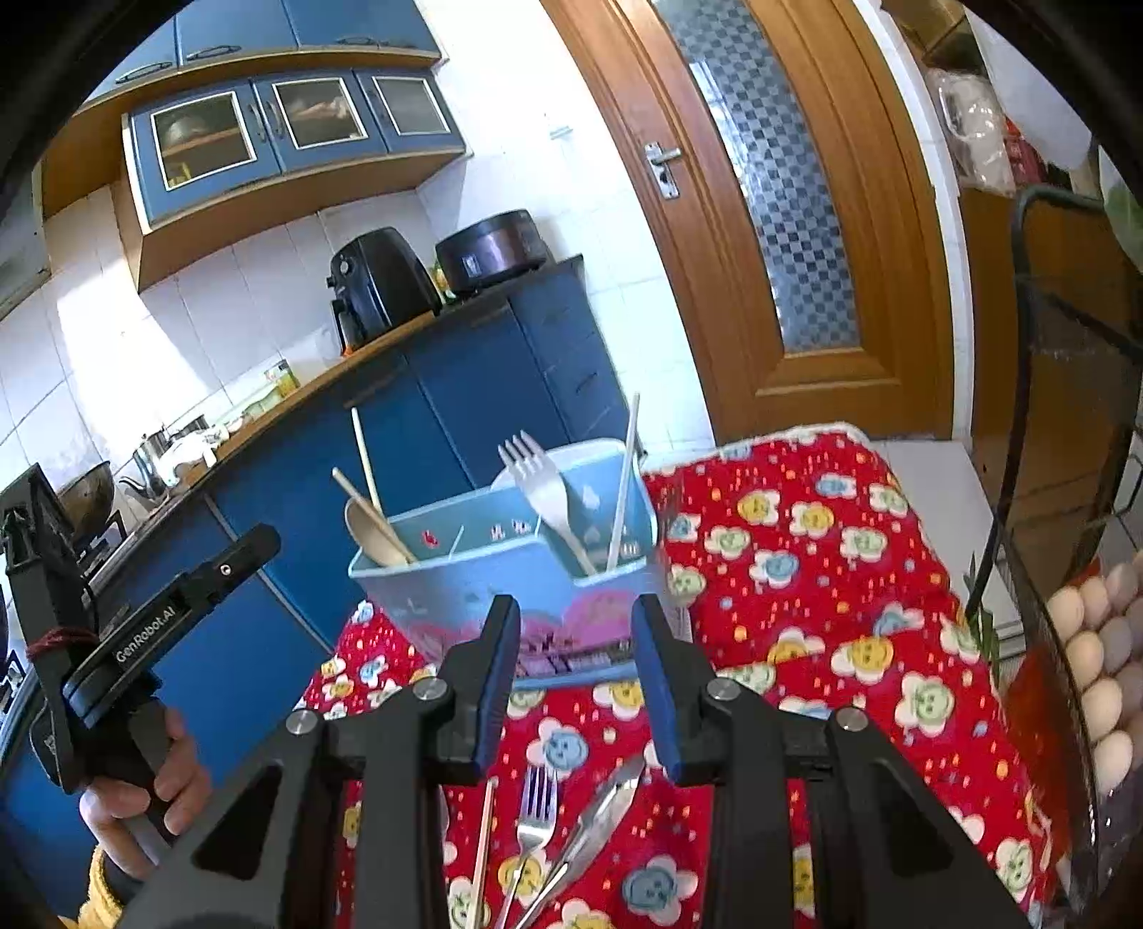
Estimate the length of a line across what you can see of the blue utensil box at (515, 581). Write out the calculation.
True size ≈ 14.0 cm
Edge pixels: (482, 488), (553, 685)
Apparent size = √((553 - 482)² + (685 - 488)²) = 209 px
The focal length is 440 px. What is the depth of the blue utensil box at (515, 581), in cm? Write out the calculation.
Distance = focal length · true size / apparent size = 440 · 14.0 / 209 = 29.5 cm
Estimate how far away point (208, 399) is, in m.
0.810
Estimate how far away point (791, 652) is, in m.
0.239
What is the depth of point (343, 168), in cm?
80.0
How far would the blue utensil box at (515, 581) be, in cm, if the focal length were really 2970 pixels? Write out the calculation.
Distance = focal length · true size / apparent size = 2970 · 14.0 / 209 = 198.9 cm
